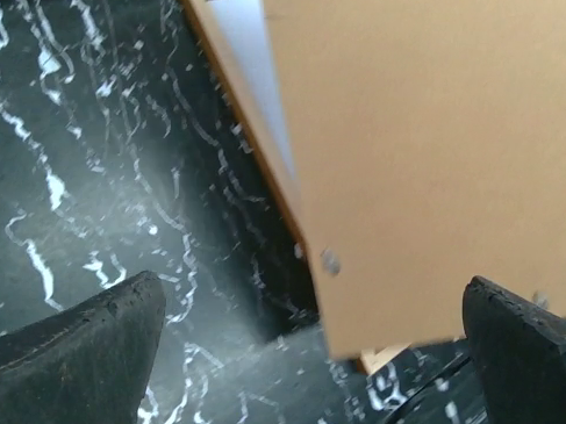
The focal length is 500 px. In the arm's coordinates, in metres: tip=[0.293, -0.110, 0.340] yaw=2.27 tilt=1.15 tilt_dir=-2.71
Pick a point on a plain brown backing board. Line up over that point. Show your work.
Plain brown backing board: pixel (494, 117)
Going straight down, the gripper lands at: (120, 306)
Offset right in the image ≈ 0.199 m
Offset up in the image ≈ 0.128 m
Image right, in the arm's axes = (cos(yaw), sin(yaw)) = (cos(2.27), sin(2.27)) = (-0.644, 0.765)
Image up, in the arm's axes = (-sin(yaw), cos(yaw)) = (-0.765, -0.644)
Move = offset right * image right + offset up * image up = 0.199 * (-0.644, 0.765) + 0.128 * (-0.765, -0.644) = (-0.226, 0.070) m
Goal = tip + move = (0.293, -0.110) + (-0.226, 0.070) = (0.067, -0.040) m
Distance to move = sqrt((-0.226)^2 + 0.070^2) = 0.237 m
Lined up already (within 0.02 m)? 0.237 >= 0.02, so no
